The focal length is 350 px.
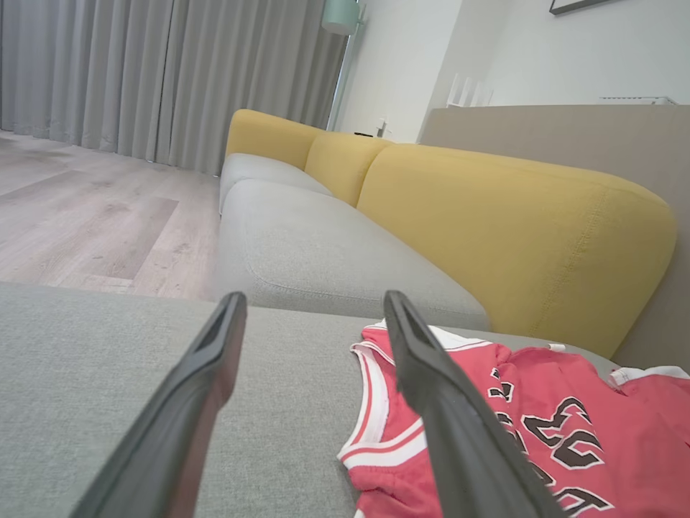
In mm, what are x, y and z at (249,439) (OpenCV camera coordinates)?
(-63, 120, 222)

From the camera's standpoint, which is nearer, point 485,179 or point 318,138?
point 485,179

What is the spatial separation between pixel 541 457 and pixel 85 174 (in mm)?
2714

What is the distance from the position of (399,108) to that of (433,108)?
32.4 centimetres

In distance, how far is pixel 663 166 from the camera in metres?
0.890

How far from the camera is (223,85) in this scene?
10.454ft

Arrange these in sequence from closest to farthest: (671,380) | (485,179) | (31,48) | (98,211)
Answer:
(671,380), (485,179), (98,211), (31,48)

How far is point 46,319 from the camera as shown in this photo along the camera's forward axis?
28.4 centimetres

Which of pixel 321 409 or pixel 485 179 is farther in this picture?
pixel 485 179

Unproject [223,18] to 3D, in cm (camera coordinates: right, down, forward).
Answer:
(-104.8, -209.0, 300.8)

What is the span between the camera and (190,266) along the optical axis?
1326mm

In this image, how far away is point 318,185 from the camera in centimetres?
201.5

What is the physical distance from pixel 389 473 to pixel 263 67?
365.9 cm

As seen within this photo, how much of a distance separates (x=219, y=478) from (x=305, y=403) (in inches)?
3.53

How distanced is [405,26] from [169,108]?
2133 mm

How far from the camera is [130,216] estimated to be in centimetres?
165.4

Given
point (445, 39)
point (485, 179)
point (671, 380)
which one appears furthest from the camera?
point (445, 39)

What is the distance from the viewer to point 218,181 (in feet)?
10.188

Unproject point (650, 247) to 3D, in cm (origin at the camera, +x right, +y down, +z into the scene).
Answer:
(62.7, -2.4, 75.8)

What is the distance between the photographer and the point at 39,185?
1.676m

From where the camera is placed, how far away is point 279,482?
0.661 feet

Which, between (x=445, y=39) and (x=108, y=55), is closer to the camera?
(x=445, y=39)

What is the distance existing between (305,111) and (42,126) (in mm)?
2349
